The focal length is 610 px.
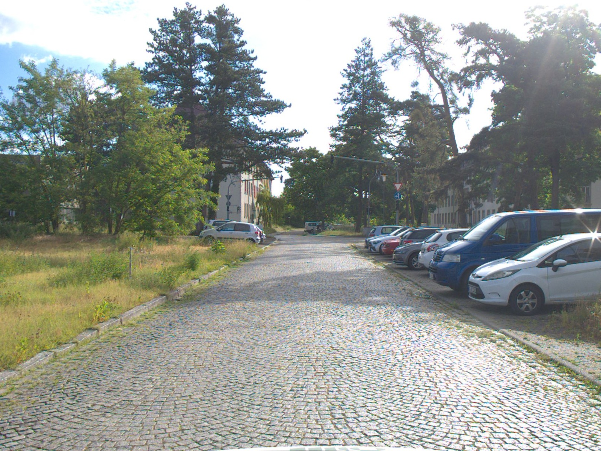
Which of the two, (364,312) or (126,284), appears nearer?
(364,312)

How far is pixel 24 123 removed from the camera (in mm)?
32647

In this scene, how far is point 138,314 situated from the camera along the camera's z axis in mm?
10472

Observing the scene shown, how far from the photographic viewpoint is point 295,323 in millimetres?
9478

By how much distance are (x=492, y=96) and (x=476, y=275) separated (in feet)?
88.7

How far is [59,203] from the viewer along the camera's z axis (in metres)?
33.1

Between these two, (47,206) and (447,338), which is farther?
(47,206)

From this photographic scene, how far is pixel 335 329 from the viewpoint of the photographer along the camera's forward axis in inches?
362

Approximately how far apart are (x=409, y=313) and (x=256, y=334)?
145 inches

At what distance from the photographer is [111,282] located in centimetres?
1283

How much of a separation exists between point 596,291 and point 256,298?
6.55 m

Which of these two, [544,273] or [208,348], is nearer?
[208,348]

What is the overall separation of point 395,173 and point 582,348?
212 feet

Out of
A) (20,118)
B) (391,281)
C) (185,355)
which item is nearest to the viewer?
(185,355)

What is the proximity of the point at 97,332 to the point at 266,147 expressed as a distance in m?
50.4

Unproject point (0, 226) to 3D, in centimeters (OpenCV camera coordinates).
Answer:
(-1609, 5, 3262)

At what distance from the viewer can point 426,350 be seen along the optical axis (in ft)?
25.1

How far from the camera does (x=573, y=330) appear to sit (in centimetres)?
958

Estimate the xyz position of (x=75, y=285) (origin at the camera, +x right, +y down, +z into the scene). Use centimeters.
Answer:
(-454, 115, 1230)

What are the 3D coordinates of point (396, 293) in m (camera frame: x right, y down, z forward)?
(2.27, 1.53, 14.42)

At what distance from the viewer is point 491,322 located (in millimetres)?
10459

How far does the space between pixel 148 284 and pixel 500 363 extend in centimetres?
837

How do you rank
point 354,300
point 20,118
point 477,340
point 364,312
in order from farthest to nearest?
point 20,118, point 354,300, point 364,312, point 477,340
